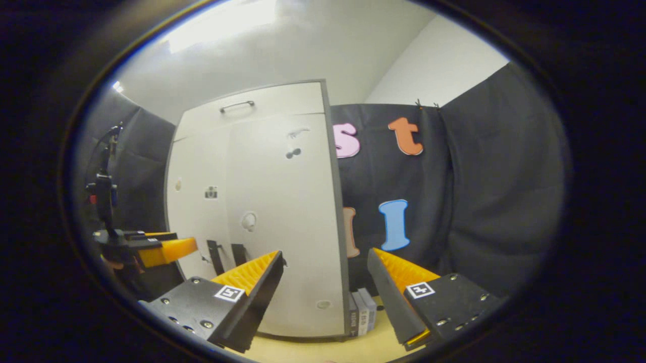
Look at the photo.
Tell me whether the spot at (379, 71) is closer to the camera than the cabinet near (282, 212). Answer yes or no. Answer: no
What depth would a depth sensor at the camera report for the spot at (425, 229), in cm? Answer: The camera is 69.5 centimetres from the spot at (425, 229).
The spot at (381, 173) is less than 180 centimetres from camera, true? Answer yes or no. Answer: yes
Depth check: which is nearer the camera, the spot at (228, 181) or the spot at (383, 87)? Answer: Pretty sure it's the spot at (228, 181).
